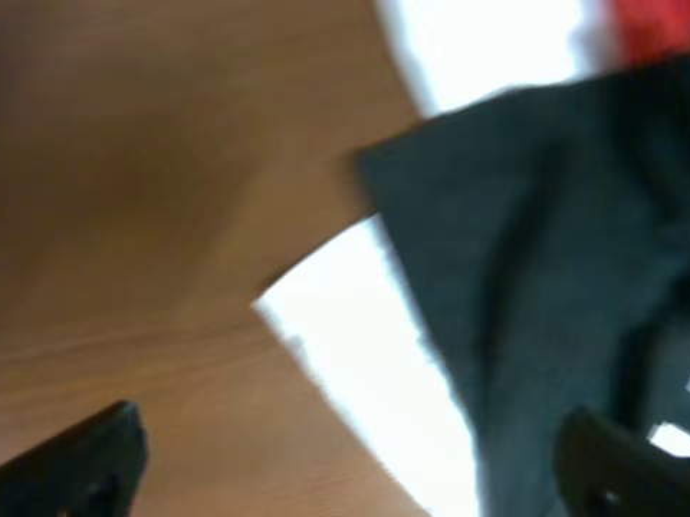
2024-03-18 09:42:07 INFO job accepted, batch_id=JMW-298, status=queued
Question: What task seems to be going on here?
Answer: The gripper seems to be handling pieces of cloth, though the exact task isn't clear.

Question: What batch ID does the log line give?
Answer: JMW-298

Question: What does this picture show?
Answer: A blurry close view of dark and white cloth-like material and a bit of red on a brown wooden-looking surface, with dark gripper tips at the bottom corners.

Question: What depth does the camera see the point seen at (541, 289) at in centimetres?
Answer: About 24 centimetres

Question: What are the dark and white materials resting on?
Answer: A brown, wooden-looking surface

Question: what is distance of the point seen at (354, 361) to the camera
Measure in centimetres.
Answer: About 24 centimetres

